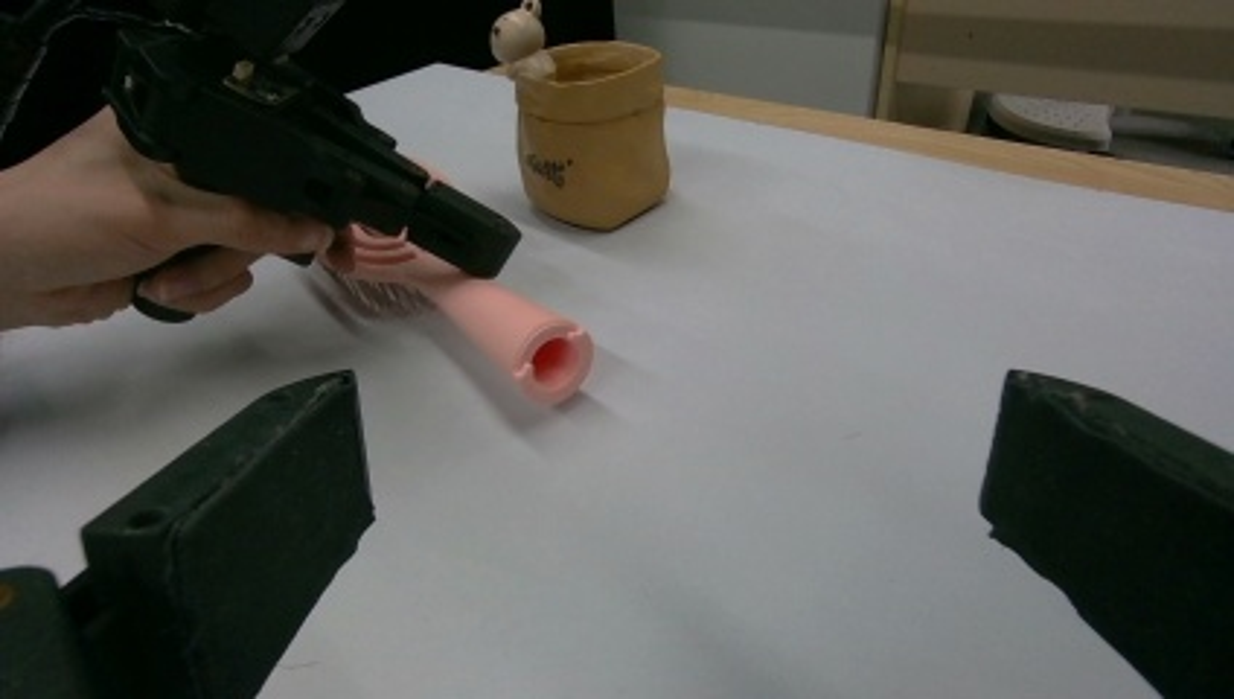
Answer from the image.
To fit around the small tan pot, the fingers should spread 7.4 centimeters.
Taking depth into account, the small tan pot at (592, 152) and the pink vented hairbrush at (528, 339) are 13.0 centimeters apart.
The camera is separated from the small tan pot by 30.7 centimeters.
